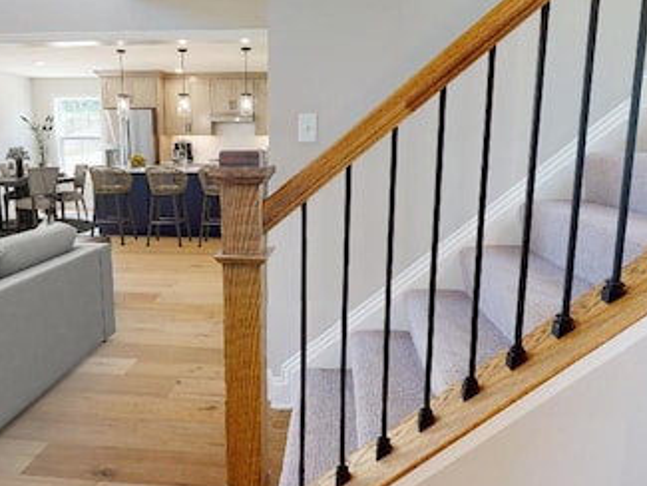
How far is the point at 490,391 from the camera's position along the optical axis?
115cm

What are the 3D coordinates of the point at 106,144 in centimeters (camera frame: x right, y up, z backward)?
(-432, 196, -926)

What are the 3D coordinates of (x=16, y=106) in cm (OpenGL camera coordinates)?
(-598, 266, -893)

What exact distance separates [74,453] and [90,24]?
12.7 feet

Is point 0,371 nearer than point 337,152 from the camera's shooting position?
No

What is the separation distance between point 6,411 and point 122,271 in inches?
104

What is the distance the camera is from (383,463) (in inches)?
47.1

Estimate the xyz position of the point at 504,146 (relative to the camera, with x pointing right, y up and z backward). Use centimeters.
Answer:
(80, 44, -224)

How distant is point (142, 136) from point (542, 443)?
8.74 metres

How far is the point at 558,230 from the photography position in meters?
1.92

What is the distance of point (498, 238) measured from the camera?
2275mm

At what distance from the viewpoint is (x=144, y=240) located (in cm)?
611

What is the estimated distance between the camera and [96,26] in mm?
4308

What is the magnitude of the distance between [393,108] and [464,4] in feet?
4.30

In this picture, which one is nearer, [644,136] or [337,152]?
[337,152]

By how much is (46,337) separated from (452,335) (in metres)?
1.97

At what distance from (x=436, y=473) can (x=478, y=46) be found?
36.0 inches

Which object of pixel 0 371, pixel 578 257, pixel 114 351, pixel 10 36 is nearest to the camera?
pixel 578 257

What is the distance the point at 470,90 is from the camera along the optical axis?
2.14m

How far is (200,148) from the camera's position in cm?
926

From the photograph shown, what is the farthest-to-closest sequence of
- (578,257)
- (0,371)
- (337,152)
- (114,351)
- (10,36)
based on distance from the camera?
(10,36) → (114,351) → (0,371) → (578,257) → (337,152)

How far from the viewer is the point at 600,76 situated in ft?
7.30

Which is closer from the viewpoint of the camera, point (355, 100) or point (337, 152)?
point (337, 152)
